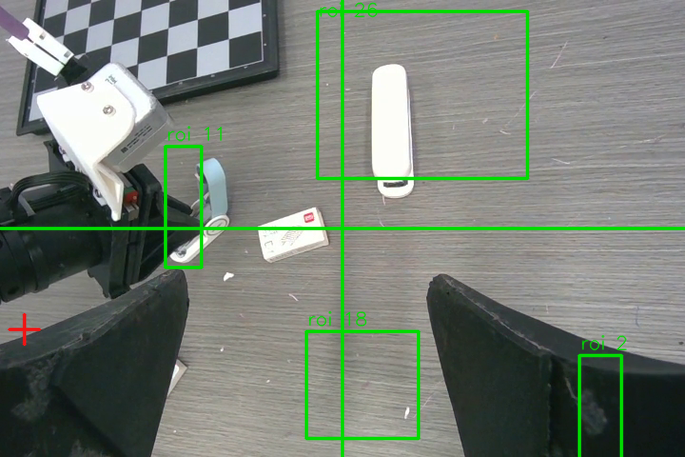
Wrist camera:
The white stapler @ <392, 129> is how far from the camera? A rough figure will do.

The white stapler @ <392, 129> sits about 12 in away.

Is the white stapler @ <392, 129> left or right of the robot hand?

Right!

